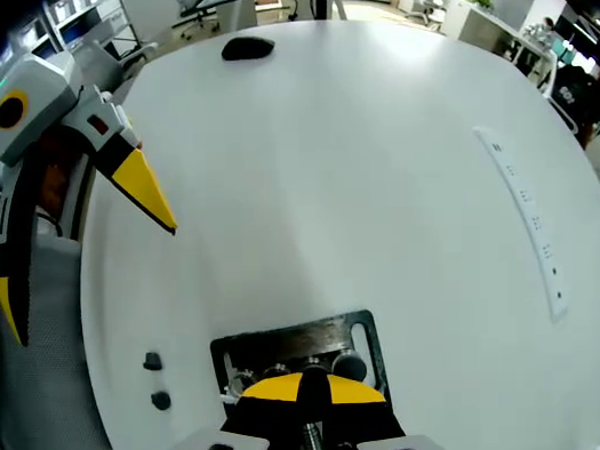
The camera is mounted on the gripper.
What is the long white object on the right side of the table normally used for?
It is normally used to supply electrical power to several devices from a single outlet.
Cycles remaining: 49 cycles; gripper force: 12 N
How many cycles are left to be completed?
There are 49 cycles left to be completed.
i need the depth for the surface at (169, 111)
30.8 cm
From where this photo was taken, how far away is the surface at (119, 378)?
16.2 cm
Depth of the surface at (175, 174) from the viewer?
25.3 cm
Give me the depth of the surface at (178, 327).
18.5 cm
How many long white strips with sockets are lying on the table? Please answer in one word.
One
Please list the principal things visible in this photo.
The photo shows a pale table, a power strip, a dark metal bracket, several small dark objects, yellow-and-black gripper jaws, and office furniture in the background.
